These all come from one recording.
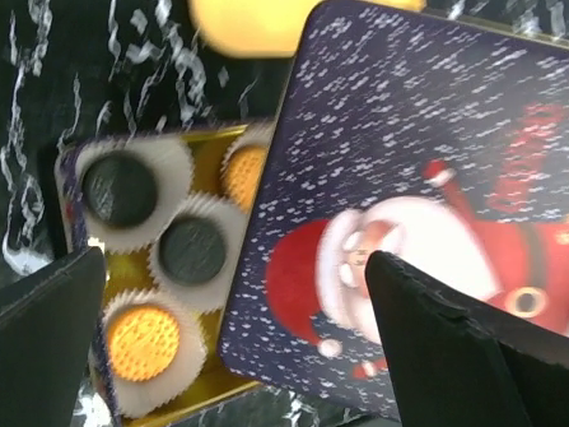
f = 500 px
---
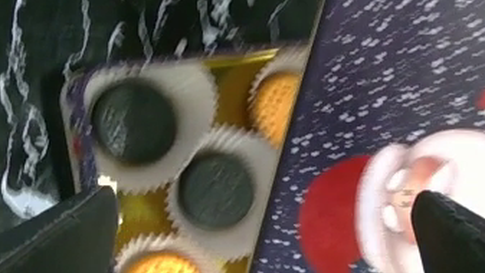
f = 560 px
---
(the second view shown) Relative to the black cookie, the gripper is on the right.
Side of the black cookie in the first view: left.
